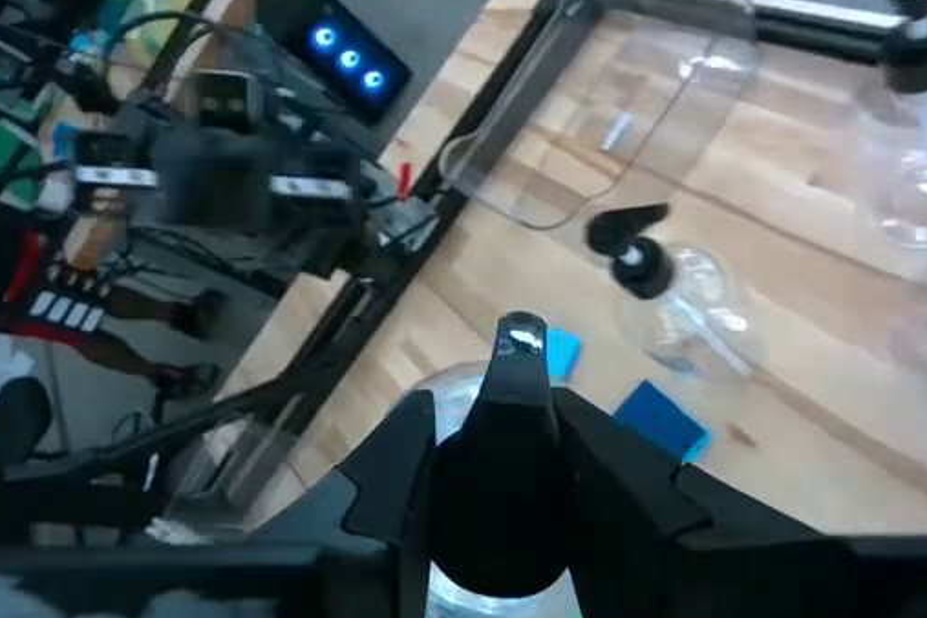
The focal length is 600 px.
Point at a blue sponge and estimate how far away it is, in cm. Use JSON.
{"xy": [649, 414], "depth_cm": 44.7}
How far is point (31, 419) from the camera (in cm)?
195.3
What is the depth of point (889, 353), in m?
0.37
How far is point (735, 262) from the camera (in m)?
0.45
